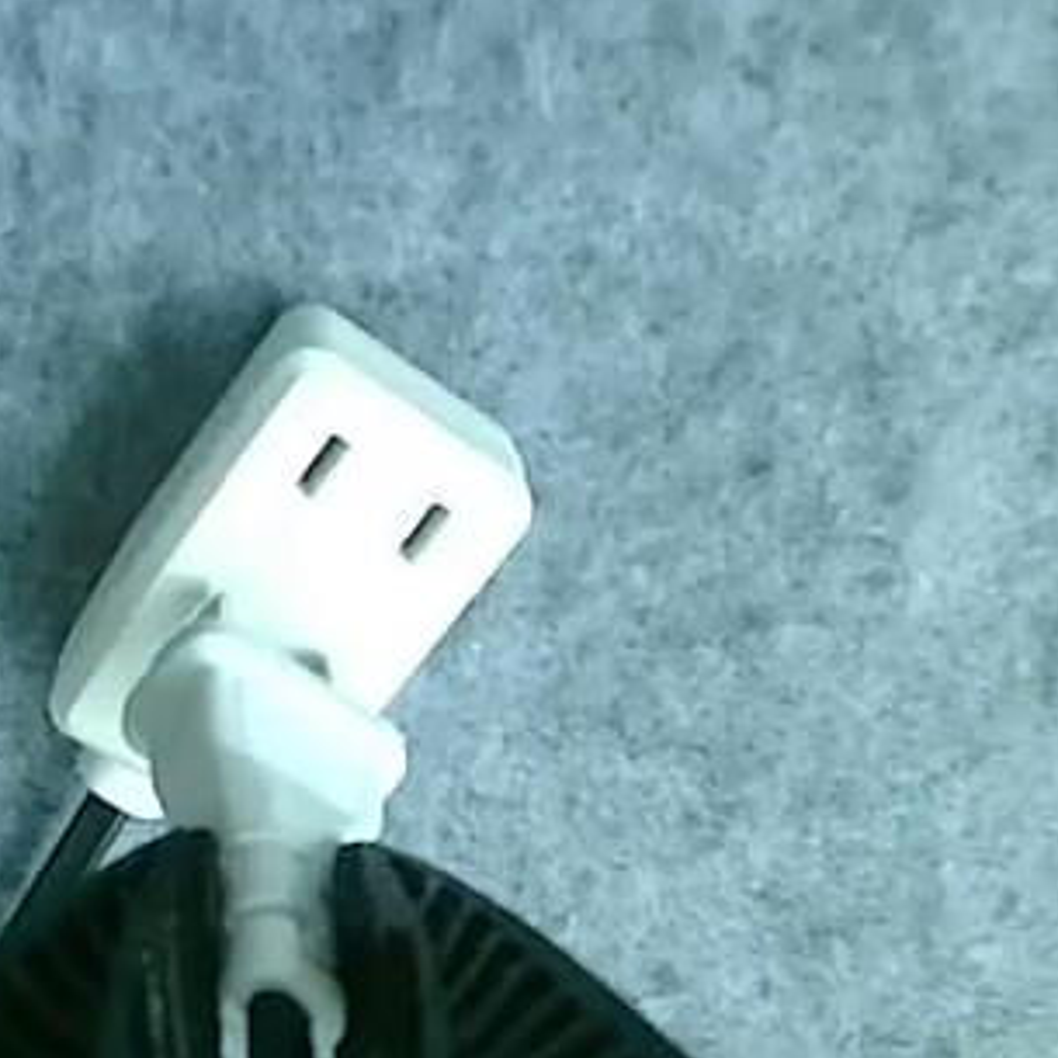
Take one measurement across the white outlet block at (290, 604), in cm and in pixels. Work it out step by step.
True size ≈ 3.1 cm
Edges: (147, 503), (405, 685)
Size in pixels = √((405 − 147)² + (685 − 503)²) = 316 px
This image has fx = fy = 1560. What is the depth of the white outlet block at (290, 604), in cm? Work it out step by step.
Distance = focal length × true size / size in pixels = 1560 × 3.1 / 316 = 15.3 cm
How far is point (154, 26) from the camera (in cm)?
14.5
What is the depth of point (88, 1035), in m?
0.098
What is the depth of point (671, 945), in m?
0.186
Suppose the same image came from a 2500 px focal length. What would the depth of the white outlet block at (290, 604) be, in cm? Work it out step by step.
Distance = focal length × true size / size in pixels = 2500 × 3.1 / 316 = 24.5 cm
